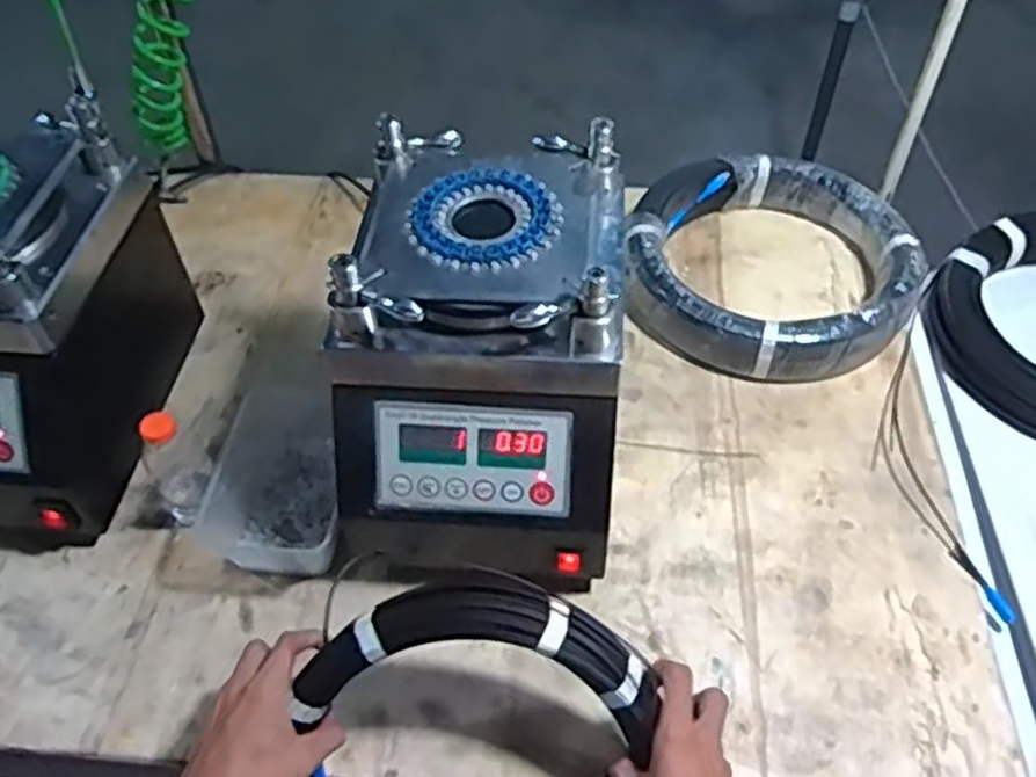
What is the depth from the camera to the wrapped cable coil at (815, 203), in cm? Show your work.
Edges: (626, 271), (928, 271)
Real span across the line of sight ≈ 33.9 cm
Span in the image = 928 − 626 = 302 px
Focal length ≈ 850 px
Distance from the camera = focal length × real span / span in the image = 850 × 33.9 / 302 = 95.4 cm
